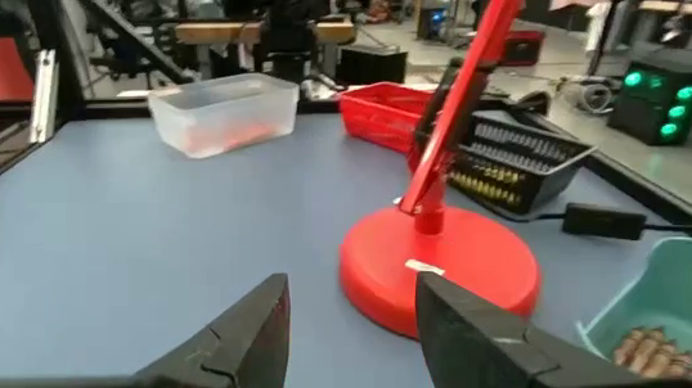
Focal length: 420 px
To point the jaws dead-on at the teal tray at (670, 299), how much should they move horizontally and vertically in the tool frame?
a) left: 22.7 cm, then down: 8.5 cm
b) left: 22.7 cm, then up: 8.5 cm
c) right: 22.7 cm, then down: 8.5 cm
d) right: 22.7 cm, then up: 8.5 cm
c
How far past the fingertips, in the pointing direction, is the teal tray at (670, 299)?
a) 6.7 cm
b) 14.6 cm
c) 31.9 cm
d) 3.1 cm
b
